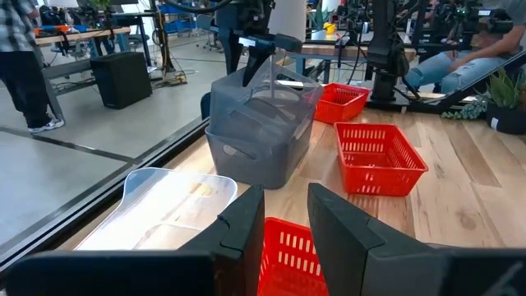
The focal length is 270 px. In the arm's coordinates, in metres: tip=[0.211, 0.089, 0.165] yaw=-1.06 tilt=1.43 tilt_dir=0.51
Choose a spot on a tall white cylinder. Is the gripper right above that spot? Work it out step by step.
Tall white cylinder: at (288, 24)
Where the gripper would land: below the image
Offset right in the image ≈ 0.027 m
Offset up in the image ≈ 0.393 m
Image right, in the arm's axes = (cos(yaw), sin(yaw)) = (cos(-1.06), sin(-1.06)) = (0.489, -0.872)
Image up, in the arm's axes = (-sin(yaw), cos(yaw)) = (0.872, 0.489)
Move = offset right × image right + offset up × image up = 0.027 × (0.489, -0.872) + 0.393 × (0.872, 0.489) = (0.356, 0.169) m
New position = tip + move = (0.211, 0.089) + (0.356, 0.169) = (0.567, 0.258) m
Length of the move = √(0.356² + 0.169²) = 0.394 m
Lined up (within 0.02 m)? 0.394 ≥ 0.02, so no
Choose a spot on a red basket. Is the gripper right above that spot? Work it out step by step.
Red basket: at (389, 159)
Where the gripper would land: below the image
Offset right in the image ≈ 0.207 m
Offset up in the image ≈ 0.321 m
Image right, in the arm's axes = (cos(yaw), sin(yaw)) = (cos(-1.06), sin(-1.06)) = (0.489, -0.872)
Image up, in the arm's axes = (-sin(yaw), cos(yaw)) = (0.872, 0.489)
Move = offset right × image right + offset up × image up = 0.207 × (0.489, -0.872) + 0.321 × (0.872, 0.489) = (0.381, -0.024) m
New position = tip + move = (0.211, 0.089) + (0.381, -0.024) = (0.592, 0.065) m
Length of the move = √(0.381² + (-0.024)²) = 0.382 m
Lined up (within 0.02 m)? 0.382 ≥ 0.02, so no
